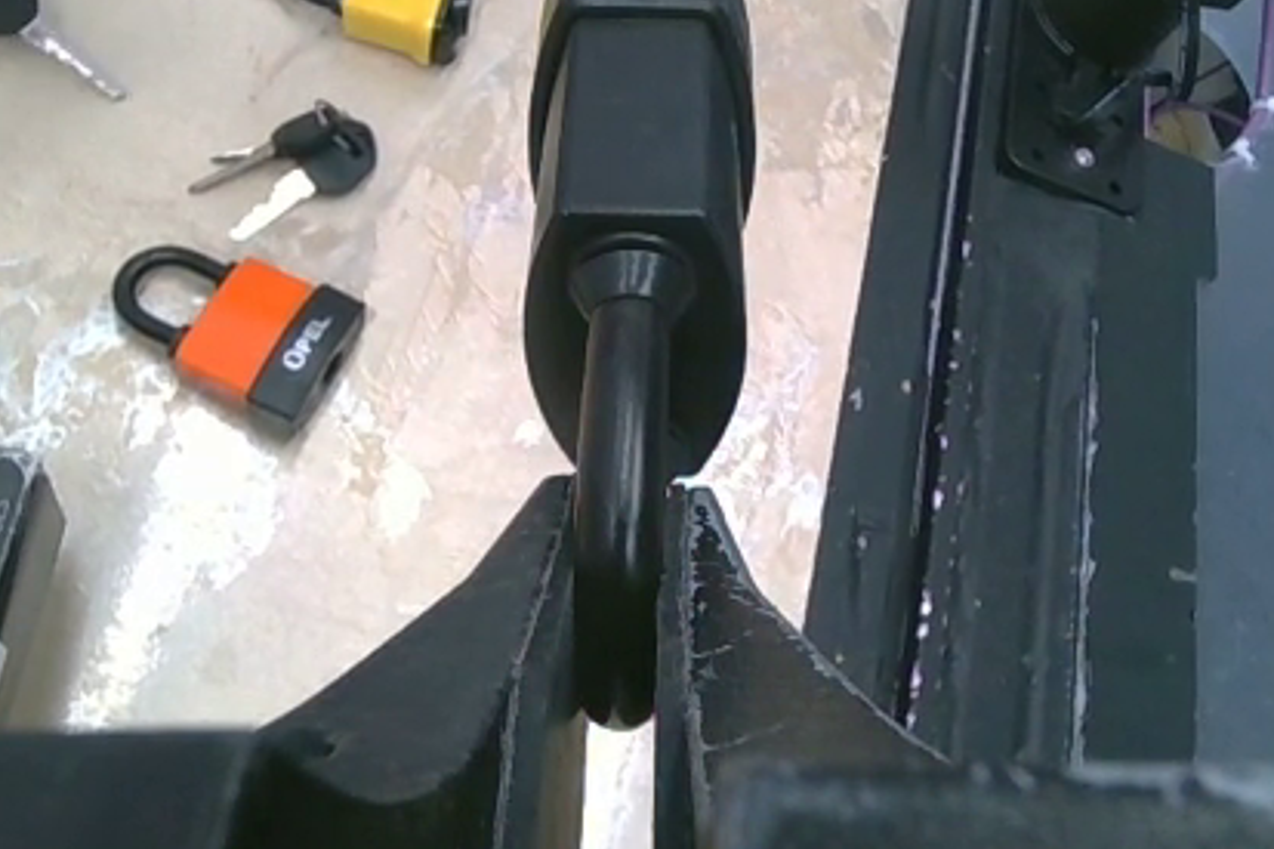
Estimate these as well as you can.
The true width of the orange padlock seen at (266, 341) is 4.1 cm.
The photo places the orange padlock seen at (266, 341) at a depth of 36.1 cm.
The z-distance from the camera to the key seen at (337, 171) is 40.9 cm.
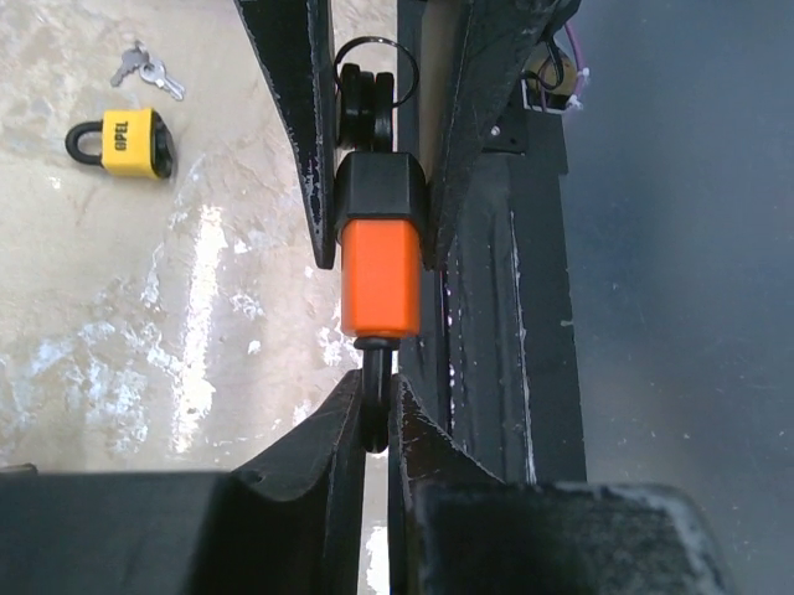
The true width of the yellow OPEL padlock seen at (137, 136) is 4.6 cm.
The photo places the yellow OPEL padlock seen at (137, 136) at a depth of 33.9 cm.
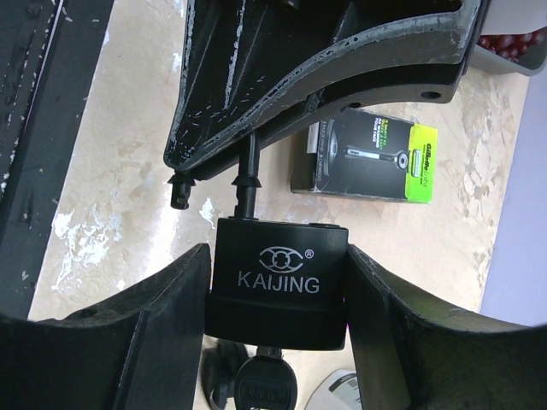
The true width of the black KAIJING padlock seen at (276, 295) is 5.0 cm.
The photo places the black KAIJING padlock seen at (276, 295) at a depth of 12.5 cm.
